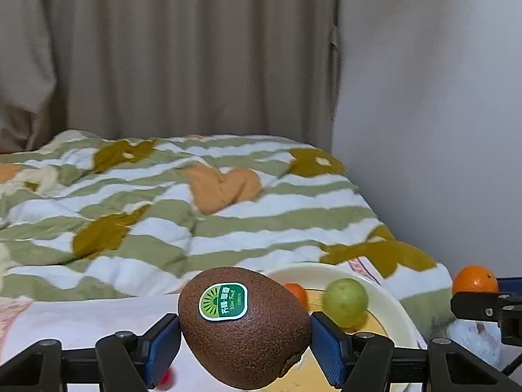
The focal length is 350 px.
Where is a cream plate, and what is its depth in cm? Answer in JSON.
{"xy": [304, 391], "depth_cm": 30.9}
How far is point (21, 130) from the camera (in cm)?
115.3
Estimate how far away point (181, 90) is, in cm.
130.3
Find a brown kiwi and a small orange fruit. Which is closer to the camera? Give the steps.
Brown kiwi: pixel (249, 351), depth ~ 13.0 cm
Small orange fruit: pixel (473, 279), depth ~ 20.2 cm
Depths: 13.0 < 20.2
Answer: brown kiwi
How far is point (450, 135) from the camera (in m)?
0.762
